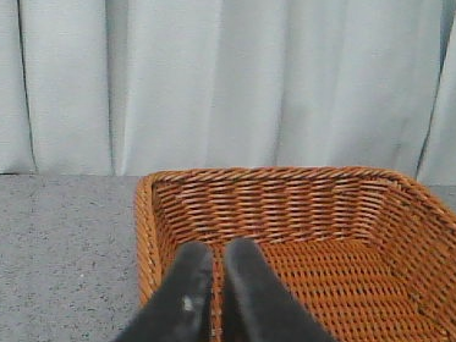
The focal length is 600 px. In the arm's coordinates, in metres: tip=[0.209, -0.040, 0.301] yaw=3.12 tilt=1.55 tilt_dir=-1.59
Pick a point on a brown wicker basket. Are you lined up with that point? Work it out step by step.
Brown wicker basket: pixel (379, 260)
Spot straight below the gripper: below the picture
Error right in the picture ≈ 0.159 m
Error up in the picture ≈ 0.332 m
Picture right, in the arm's axes = (cos(yaw), sin(yaw)) = (cos(3.12), sin(3.12)) = (-1.000, 0.022)
Picture up, in the arm's axes = (-sin(yaw), cos(yaw)) = (-0.022, -1.000)
Move = error right * picture right + error up * picture up = 0.159 * (-1.000, 0.022) + 0.332 * (-0.022, -1.000) = (-0.166, -0.329) m
New position = tip + move = (0.209, -0.040) + (-0.166, -0.329) = (0.043, -0.369) m
Distance to move = sqrt((-0.166)^2 + (-0.329)^2) = 0.369 m
Lined up (within 0.02 m)? 0.369 >= 0.02, so no
